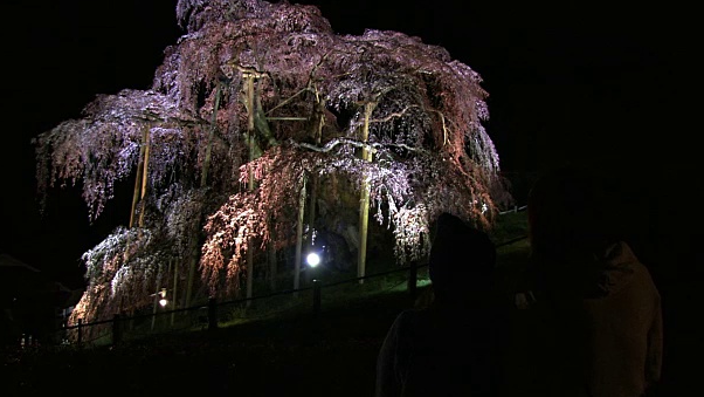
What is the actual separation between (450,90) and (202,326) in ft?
24.5

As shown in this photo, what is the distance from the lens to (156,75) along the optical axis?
42.1ft

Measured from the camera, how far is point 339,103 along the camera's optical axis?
1315 centimetres

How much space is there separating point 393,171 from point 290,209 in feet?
9.93

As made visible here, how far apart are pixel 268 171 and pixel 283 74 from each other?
3200 mm

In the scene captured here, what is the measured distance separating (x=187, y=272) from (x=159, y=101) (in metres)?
4.03

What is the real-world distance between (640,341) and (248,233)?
29.8 feet

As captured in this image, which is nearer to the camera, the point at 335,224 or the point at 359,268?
the point at 359,268

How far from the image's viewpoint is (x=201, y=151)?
13270 mm

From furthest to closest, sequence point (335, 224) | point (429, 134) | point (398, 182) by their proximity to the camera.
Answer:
point (335, 224) → point (429, 134) → point (398, 182)

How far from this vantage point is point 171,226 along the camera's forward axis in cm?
1172

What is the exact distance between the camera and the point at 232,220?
10.3 metres

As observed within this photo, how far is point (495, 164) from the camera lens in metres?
12.2

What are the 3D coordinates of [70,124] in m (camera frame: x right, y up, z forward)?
(-5.95, 1.56, 11.21)

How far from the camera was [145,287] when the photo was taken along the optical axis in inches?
464

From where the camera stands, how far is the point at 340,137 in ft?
39.0

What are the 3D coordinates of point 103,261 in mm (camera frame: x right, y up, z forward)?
(-5531, -1407, 11771)

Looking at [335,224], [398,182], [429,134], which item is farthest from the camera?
[335,224]

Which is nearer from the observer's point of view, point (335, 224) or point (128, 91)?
point (128, 91)

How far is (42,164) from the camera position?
36.3ft

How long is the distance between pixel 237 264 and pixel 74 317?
4371 millimetres

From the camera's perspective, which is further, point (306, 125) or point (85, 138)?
point (306, 125)

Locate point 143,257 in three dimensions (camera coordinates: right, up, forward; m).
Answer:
(-4.59, -1.29, 11.62)
